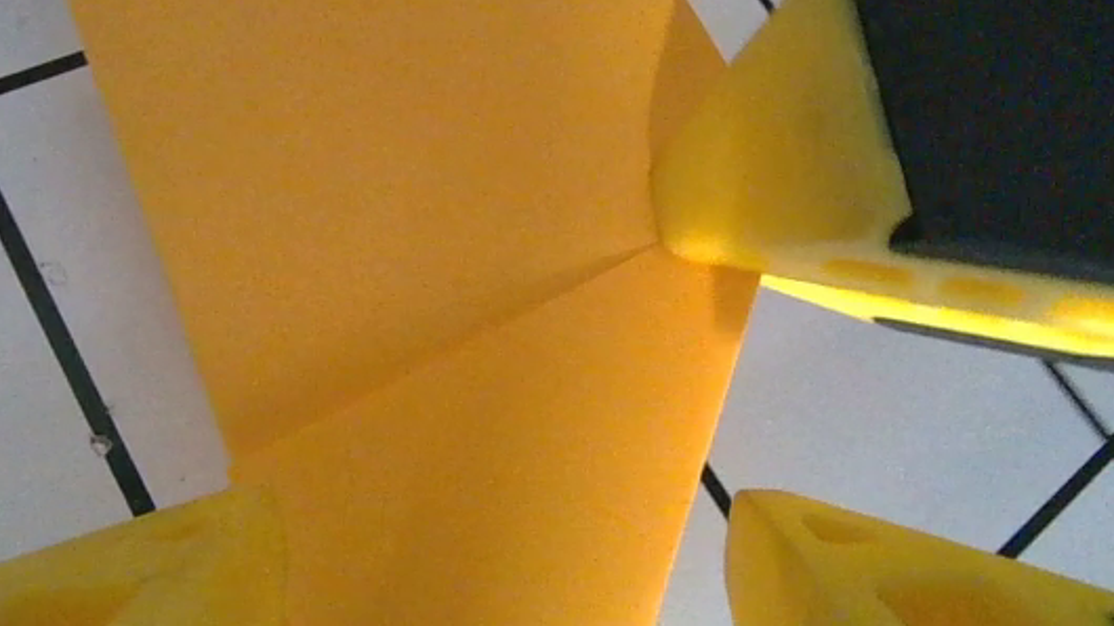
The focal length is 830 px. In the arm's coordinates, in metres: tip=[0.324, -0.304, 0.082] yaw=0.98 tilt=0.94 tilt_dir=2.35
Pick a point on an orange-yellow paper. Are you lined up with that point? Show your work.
Orange-yellow paper: at (396, 66)
Spot straight below the gripper: (462, 546)
Offset right in the picture ≈ -0.014 m
Offset up in the picture ≈ 0.073 m
Picture right, in the arm's axes = (cos(yaw), sin(yaw)) = (cos(0.98), sin(0.98)) = (0.557, 0.830)
Picture up, in the arm's axes = (-sin(yaw), cos(yaw)) = (-0.830, 0.557)
Move = offset right × picture right + offset up × picture up = -0.014 × (0.557, 0.830) + 0.073 × (-0.830, 0.557) = (-0.068, 0.029) m
Target = tip + move = (0.324, -0.304) + (-0.068, 0.029) = (0.256, -0.275) m
Length of the move = √((-0.068)² + 0.029²) = 0.074 m
Lined up (within 0.02 m)? 0.074 ≥ 0.02, so no
